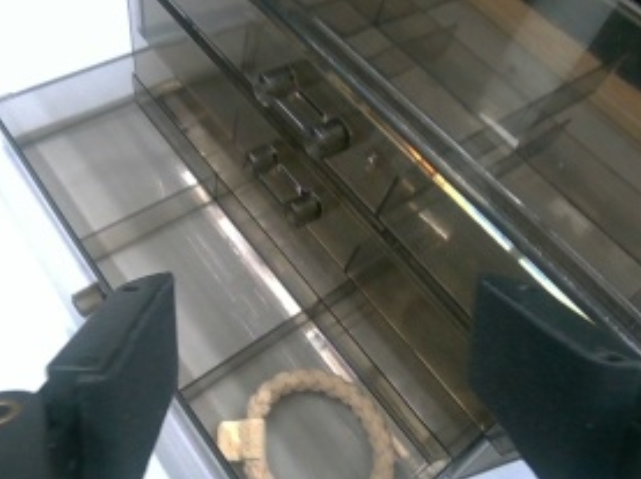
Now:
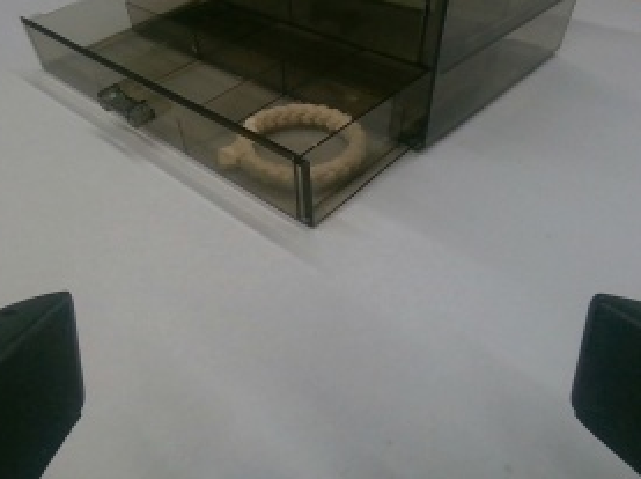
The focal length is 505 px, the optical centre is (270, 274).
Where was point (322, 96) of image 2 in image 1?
[359, 358]
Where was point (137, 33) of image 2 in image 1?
[140, 106]
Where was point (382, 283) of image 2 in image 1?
out of view
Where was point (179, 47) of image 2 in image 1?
[192, 163]
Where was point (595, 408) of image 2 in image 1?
on the gripper
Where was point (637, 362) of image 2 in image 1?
on the gripper
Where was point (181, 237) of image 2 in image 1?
out of view
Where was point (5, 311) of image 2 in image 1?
on the gripper
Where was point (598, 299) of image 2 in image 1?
on the gripper
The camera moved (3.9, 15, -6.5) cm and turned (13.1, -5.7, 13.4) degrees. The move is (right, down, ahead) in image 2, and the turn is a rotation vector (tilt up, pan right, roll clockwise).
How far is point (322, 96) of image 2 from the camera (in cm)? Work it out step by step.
Same point in image 1: (359, 358)
Lens distortion: small
Corrected for the turn = (359, 358) rotated by (-13.1, 5.7, -13.4) degrees = (452, 454)
Parallax in y = 454 - 96 = 358 px
Pixels from centre = 454 - 274 = 180 px
Depth = (focal length * move down - pixels from centre * move ahead) / parallax = (505 * 15 - 180 * (-6.5)) / 358 = (7575 - (-1170)) / 358 = 8745 / 358 = 24.4 cm
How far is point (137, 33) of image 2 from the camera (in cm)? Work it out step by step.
Same point in image 1: (140, 106)
Lens distortion: small
Corrected for the turn = (140, 106) rotated by (-13.1, 5.7, -13.4) degrees = (176, 255)
Parallax in y = 255 - 33 = 222 px
Pixels from centre = 255 - 274 = -19 px
Depth = (focal length * move down - pixels from centre * move ahead) / parallax = (505 * 15 - (-19) * (-6.5)) / 222 = (7575 - 123.5) / 222 = 7451.5 / 222 = 33.6 cm
